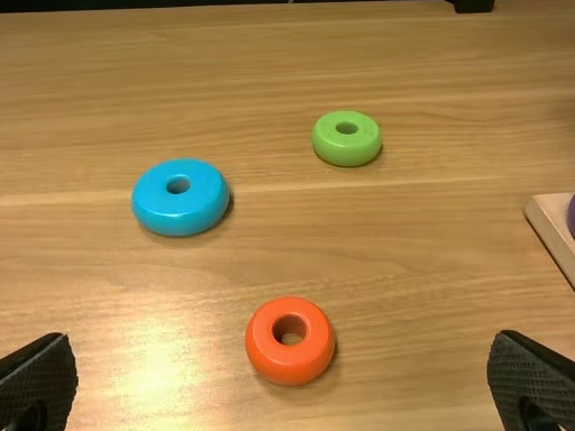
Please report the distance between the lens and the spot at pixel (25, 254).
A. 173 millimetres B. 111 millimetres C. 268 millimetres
C
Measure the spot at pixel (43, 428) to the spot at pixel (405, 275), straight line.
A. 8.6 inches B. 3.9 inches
A
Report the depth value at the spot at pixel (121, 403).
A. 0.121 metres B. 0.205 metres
B
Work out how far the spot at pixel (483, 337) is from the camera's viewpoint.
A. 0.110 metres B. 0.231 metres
B
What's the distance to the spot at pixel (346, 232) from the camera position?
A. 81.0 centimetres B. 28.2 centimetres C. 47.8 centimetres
B
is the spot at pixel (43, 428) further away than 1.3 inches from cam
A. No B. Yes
B
